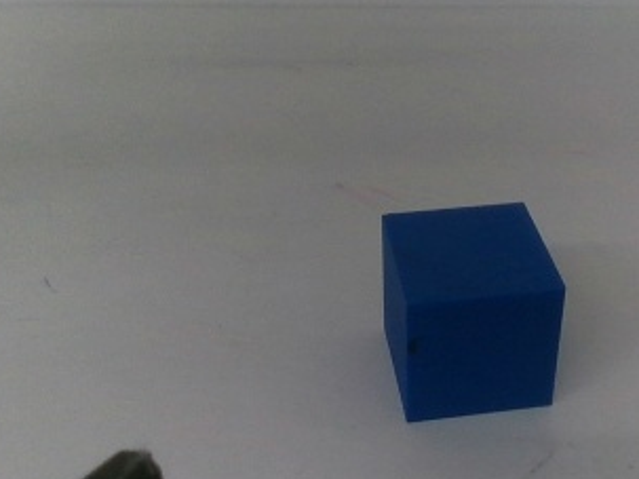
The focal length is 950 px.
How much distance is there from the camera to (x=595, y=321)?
0.348 meters

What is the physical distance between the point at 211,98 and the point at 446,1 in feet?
0.619

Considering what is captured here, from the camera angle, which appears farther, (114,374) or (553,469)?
(114,374)

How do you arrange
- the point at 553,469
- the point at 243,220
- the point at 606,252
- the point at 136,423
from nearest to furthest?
the point at 553,469 → the point at 136,423 → the point at 606,252 → the point at 243,220

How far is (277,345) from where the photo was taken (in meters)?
0.348

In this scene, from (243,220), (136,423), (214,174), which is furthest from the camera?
(214,174)

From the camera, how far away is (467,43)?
575mm

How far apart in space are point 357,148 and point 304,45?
13.8 cm

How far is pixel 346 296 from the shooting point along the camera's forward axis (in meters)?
0.369

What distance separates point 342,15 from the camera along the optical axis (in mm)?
624

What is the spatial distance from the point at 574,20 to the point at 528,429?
372 mm

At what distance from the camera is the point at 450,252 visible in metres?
0.302

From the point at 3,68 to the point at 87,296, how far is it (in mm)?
246

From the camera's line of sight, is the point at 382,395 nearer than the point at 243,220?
Yes

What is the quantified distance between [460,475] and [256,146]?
23.3 centimetres

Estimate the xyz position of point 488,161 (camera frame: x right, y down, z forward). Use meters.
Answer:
(0.081, -0.037, 0.453)

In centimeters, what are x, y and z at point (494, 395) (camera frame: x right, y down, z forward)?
(5.7, 5.1, 30.6)

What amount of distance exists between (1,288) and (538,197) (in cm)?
23.0

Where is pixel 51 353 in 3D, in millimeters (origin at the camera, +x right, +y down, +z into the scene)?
(-95, 41, 349)

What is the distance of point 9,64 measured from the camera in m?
0.577

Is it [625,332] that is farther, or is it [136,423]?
[625,332]

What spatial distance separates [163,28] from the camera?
0.614 m

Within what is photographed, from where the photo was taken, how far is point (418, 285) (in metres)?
0.289
